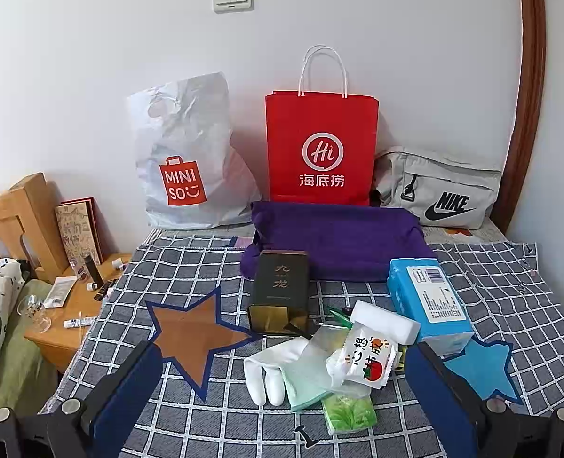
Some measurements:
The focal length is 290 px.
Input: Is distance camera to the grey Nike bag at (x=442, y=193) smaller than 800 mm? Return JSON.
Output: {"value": true}
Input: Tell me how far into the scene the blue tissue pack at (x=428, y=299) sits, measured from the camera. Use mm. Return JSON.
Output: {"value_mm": 362}
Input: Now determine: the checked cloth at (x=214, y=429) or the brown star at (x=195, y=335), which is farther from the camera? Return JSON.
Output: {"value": "brown star"}
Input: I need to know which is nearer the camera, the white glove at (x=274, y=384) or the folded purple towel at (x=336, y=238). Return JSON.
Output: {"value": "white glove"}
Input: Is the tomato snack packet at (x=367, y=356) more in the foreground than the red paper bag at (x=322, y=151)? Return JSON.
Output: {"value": true}
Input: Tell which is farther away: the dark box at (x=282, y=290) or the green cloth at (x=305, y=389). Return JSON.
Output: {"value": "dark box"}
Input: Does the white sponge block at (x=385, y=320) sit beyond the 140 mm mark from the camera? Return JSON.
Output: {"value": true}
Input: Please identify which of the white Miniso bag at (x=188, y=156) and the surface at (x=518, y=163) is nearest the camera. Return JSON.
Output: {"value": "white Miniso bag at (x=188, y=156)"}
